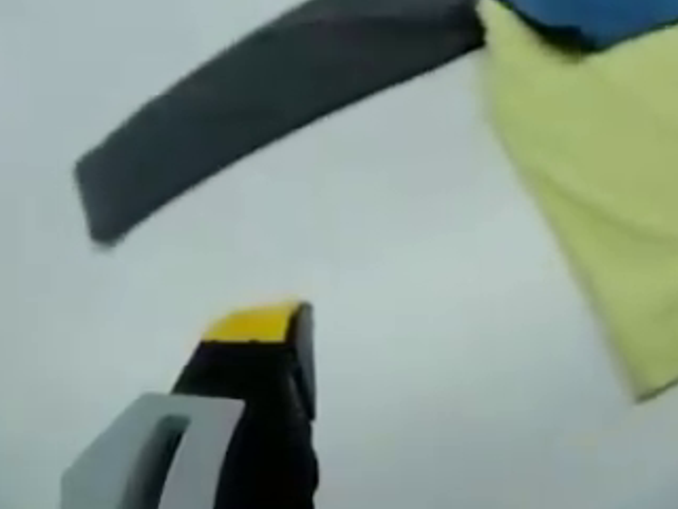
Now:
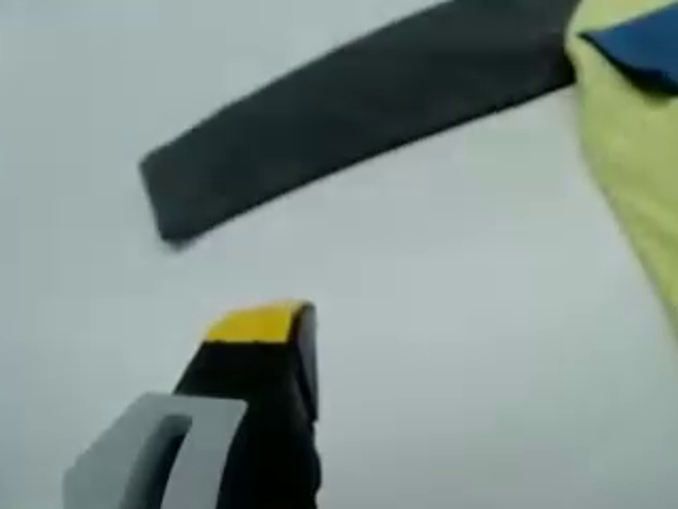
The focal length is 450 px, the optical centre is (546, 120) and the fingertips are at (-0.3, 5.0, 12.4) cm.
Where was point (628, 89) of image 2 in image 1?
[540, 48]
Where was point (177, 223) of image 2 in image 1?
[106, 221]
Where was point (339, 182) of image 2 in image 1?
[253, 164]
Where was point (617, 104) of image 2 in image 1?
[528, 64]
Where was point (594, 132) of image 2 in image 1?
[501, 93]
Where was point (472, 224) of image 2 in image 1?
[377, 196]
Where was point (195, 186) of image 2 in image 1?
[123, 184]
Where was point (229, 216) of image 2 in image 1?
[152, 209]
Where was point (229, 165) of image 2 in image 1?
[153, 159]
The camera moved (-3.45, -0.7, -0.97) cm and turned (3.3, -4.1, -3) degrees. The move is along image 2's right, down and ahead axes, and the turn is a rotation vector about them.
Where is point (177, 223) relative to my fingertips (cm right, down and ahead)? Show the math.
Match in image 1: (106, 221)
Lens distortion: too large to triangulate
Estimated depth ~ 18.8 cm
Right of the camera ~ -21.3 cm
Down from the camera ~ 5.9 cm
From the fingertips = (right, down, depth) - fingertips = (-21.3, 5.9, 18.8) - (-0.3, 5.0, 12.4) = (-21.0, 0.9, 6.4) cm
Between the fingers? no
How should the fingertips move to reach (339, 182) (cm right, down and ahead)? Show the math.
Match in image 1: (253, 164)
Lens distortion: too large to triangulate
Estimated depth ~ 22.9 cm
Right of the camera ~ -11.5 cm
Down from the camera ~ 3.5 cm
From the fingertips = (right, down, depth) - fingertips = (-11.5, 3.5, 22.9) - (-0.3, 5.0, 12.4) = (-11.2, -1.5, 10.5) cm
Between the fingers? no
